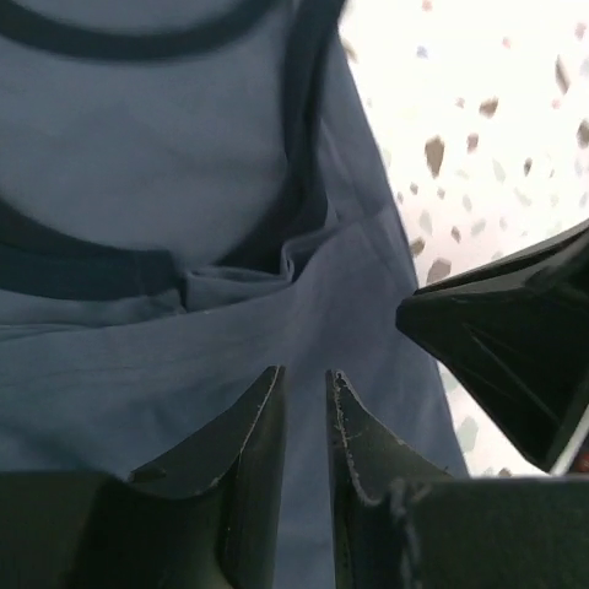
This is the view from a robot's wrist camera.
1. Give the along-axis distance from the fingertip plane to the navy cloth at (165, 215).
Around 3.7 inches.
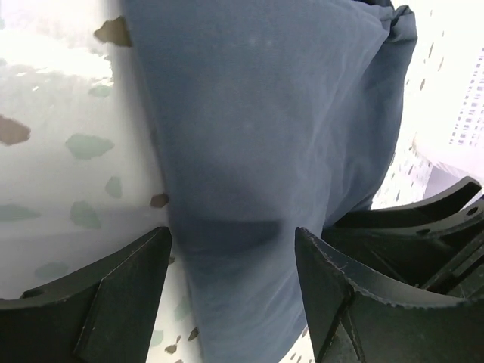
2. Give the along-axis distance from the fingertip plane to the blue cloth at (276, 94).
Around 1.8 inches.
